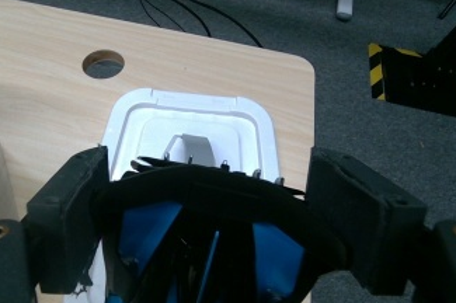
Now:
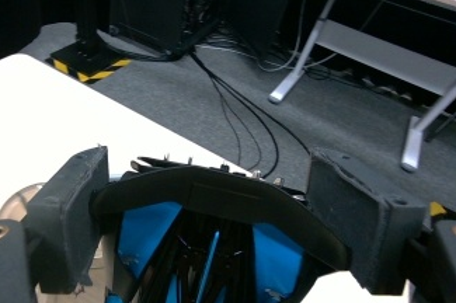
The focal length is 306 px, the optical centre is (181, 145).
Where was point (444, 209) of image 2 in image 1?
[380, 48]
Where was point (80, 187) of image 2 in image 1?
on the gripper
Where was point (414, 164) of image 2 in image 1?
[349, 12]
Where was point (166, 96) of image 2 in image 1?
[75, 8]
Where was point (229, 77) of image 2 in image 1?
out of view
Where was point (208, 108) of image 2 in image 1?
[126, 10]
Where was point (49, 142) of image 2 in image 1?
out of view
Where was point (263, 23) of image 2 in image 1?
out of view
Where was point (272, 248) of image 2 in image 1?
moved
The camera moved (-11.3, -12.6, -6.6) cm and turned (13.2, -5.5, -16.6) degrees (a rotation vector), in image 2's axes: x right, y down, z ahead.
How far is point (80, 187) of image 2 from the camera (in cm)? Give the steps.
In image 1: it moves with the camera, so can't triangulate
Estimated depth ≈ 7.4 cm
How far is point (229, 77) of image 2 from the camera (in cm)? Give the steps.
In image 1: out of view, so can't triangulate
Estimated depth ≈ 180.0 cm
